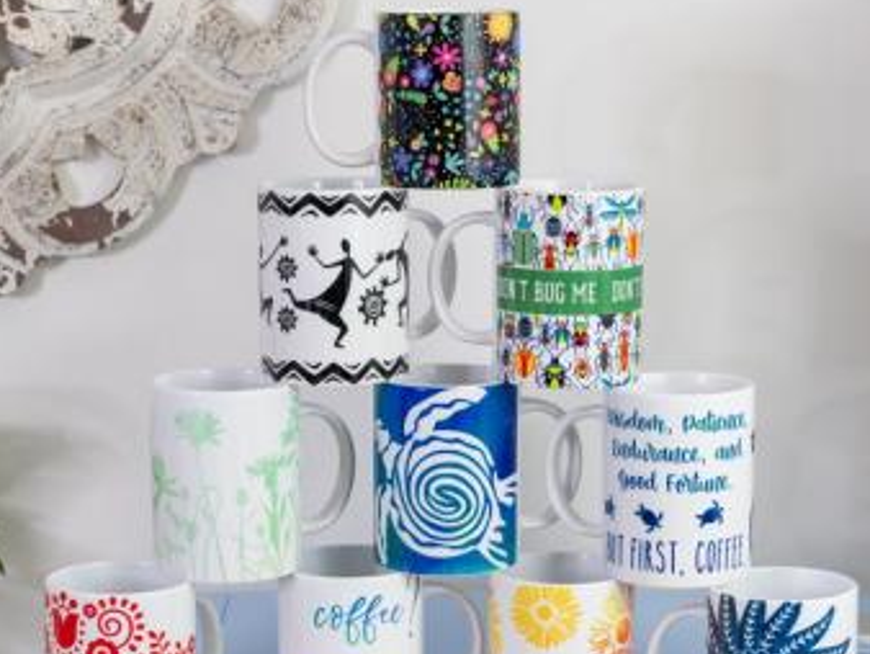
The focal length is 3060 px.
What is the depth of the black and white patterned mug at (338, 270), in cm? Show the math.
Edge pixels: (349, 185), (350, 384)
Real span ≈ 11.3 cm
Span in pixels = √((350 − 349)² + (384 − 185)²) = 199 px
Distance = focal length × real span / span in pixels = 3060 × 11.3 / 199 = 173.8 cm
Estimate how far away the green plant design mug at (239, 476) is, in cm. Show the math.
Edge pixels: (244, 369), (244, 585)
Real span ≈ 12.3 cm
Span in pixels = 585 − 369 = 216 px
Distance = focal length × real span / span in pixels = 3060 × 12.3 / 216 = 174.2 cm
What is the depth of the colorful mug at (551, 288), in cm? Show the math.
Edge pixels: (433, 290), (643, 290)
Real span ≈ 11.8 cm
Span in pixels = 643 − 433 = 210 px
Distance = focal length × real span / span in pixels = 3060 × 11.8 / 210 = 171.9 cm
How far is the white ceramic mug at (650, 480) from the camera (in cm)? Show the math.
Edge pixels: (650, 373), (650, 588)
Real span ≈ 12.1 cm
Span in pixels = 588 − 373 = 215 px
Distance = focal length × real span / span in pixels = 3060 × 12.1 / 215 = 172.2 cm
